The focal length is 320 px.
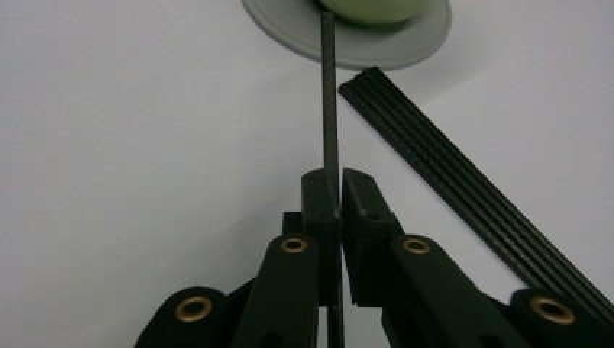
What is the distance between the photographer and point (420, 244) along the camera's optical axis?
7.3 centimetres

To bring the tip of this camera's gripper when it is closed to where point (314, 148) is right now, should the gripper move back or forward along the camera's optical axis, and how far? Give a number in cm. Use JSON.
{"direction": "forward", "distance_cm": 5.5}

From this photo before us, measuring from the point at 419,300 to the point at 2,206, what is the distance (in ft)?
0.561

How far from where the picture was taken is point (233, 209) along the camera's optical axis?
147 millimetres

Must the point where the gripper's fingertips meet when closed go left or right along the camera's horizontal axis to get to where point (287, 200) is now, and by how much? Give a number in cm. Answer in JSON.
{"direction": "left", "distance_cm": 1.9}

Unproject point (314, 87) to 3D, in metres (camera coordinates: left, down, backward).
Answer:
(-0.005, -0.052, -0.187)

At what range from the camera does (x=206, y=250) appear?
13.8 cm

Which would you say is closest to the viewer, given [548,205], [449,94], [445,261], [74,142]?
[445,261]

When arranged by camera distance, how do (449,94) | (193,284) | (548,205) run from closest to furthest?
1. (193,284)
2. (548,205)
3. (449,94)

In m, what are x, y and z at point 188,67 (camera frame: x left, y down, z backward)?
(0.069, -0.062, -0.182)

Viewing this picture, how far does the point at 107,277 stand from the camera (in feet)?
0.419

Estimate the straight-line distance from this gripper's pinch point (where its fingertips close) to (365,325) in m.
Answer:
0.057

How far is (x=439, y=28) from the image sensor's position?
0.223 meters

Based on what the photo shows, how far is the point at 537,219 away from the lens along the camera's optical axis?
0.549 ft

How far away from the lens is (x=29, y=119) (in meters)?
0.155

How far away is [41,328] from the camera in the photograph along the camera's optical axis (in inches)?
4.62

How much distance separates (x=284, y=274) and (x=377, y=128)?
0.132 meters

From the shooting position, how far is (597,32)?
0.847 feet

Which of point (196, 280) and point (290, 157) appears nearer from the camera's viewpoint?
point (196, 280)

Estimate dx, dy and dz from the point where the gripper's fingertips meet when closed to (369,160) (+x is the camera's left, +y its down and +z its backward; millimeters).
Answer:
(-24, -15, -56)

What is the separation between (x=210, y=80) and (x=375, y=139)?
3.93 inches

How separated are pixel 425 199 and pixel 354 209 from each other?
9.2cm

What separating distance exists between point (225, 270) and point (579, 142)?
225mm

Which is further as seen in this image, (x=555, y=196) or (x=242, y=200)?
(x=555, y=196)

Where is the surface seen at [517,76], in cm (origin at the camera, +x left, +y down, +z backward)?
(-14.7, -6.9, -21.8)

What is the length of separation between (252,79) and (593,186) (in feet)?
0.687

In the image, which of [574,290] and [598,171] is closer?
[574,290]
